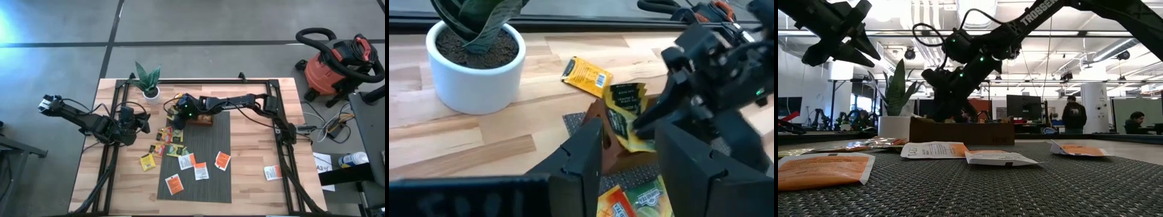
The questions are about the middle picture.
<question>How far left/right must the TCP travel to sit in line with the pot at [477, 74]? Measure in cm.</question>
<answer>Roughly 14.1 cm to the left for the pot at [477, 74].</answer>
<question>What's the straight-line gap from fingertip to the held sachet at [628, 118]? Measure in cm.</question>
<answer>approx 18.1 cm</answer>
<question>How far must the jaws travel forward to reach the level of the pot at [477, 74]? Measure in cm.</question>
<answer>Close to 12.4 cm.</answer>
